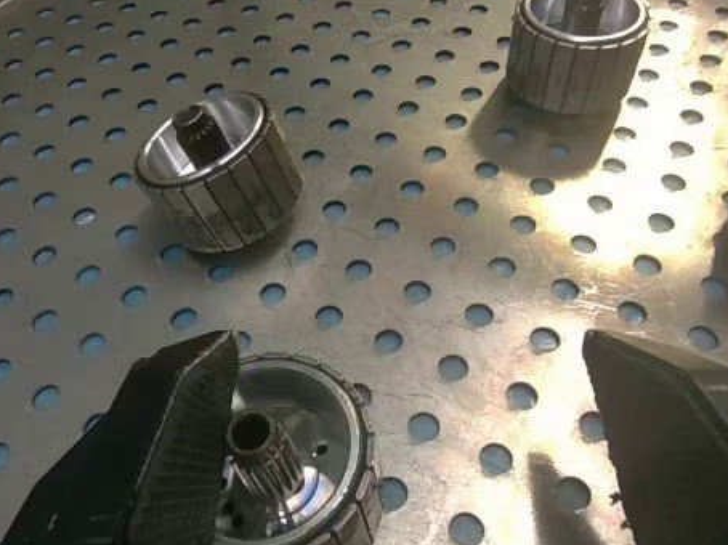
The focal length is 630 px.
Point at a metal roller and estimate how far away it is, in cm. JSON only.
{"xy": [590, 60], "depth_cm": 16.2}
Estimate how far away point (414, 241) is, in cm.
15.8
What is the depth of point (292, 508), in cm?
9.7
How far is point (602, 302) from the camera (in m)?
0.143
